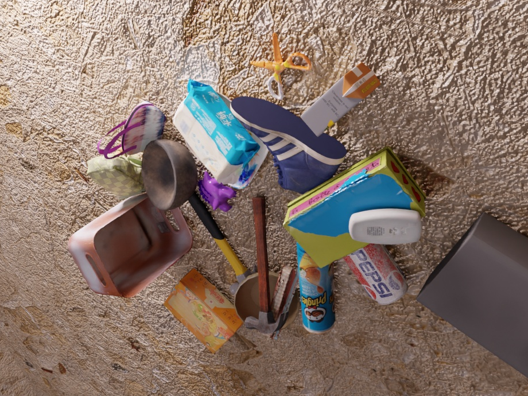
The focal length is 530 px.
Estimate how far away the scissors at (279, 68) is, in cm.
96.0
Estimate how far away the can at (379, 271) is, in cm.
100.3
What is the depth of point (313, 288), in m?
1.073
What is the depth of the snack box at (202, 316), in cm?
140.7
